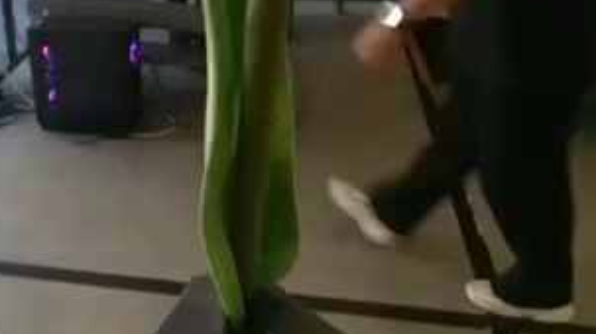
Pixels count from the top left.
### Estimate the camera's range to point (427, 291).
Around 2095 mm.

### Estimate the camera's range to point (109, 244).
Around 2156 mm.

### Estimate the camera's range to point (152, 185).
Around 2552 mm.

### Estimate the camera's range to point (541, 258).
Around 1867 mm.

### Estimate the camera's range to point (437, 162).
Around 2146 mm.

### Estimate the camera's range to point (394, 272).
Around 2178 mm.

